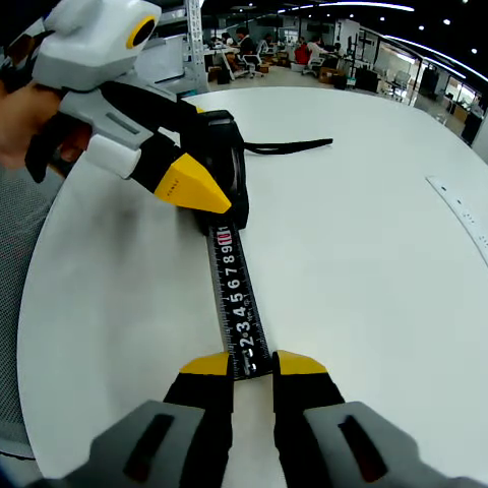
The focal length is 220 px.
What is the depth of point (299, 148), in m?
0.245
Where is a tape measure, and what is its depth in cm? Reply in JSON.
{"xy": [244, 338], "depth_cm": 11.6}
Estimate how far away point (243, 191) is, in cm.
15.1
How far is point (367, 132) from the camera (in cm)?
30.1
